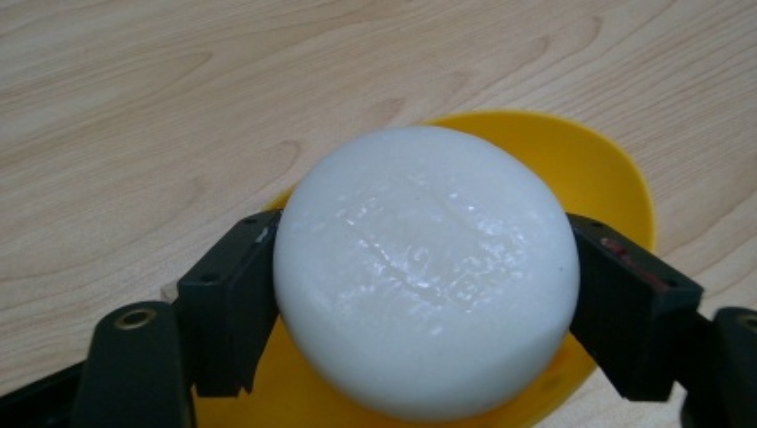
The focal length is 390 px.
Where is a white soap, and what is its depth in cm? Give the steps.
Position in the image: (427, 259)
Endpoints: (322, 375), (528, 169)
Apparent size = √((528 - 322)² + (375 - 169)²) = 291 px
True size ≈ 5.9 cm
Depth = focal length × true size / apparent size = 390 × 5.9 / 291 = 7.9 cm
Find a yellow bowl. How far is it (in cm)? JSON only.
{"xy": [590, 173], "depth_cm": 11.2}
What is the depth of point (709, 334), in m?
0.06
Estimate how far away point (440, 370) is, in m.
0.07
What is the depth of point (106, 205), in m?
0.15
